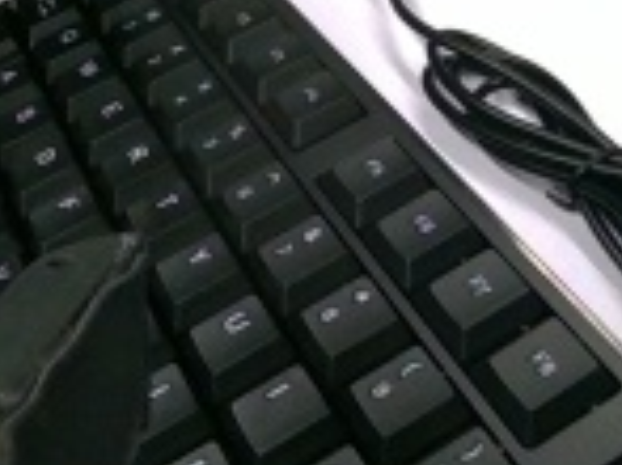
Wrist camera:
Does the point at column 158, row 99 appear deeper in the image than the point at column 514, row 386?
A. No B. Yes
B
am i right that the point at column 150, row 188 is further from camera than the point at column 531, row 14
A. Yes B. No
B
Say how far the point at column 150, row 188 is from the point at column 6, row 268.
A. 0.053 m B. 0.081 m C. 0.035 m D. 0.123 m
C
